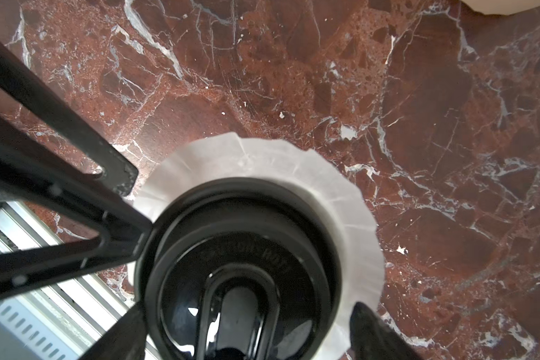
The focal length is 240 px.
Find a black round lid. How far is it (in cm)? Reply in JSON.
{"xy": [242, 294], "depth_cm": 8.7}
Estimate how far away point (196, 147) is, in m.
0.099
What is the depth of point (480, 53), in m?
0.256
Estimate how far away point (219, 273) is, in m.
0.086
